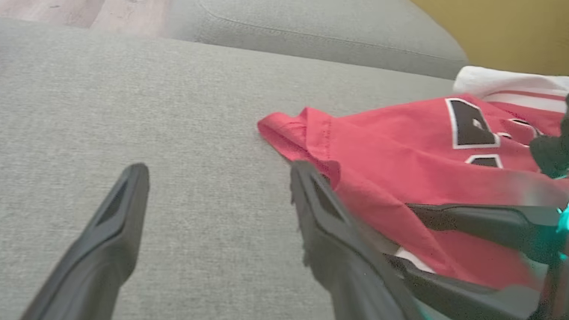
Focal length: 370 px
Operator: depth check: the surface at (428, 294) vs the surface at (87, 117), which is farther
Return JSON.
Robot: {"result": "surface at (87, 117)"}
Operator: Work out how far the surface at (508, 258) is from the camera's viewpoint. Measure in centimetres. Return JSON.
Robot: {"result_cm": 22.1}
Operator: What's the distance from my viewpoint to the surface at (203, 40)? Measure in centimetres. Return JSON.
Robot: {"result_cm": 59.1}
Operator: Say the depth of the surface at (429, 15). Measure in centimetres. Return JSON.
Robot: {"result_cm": 93.2}
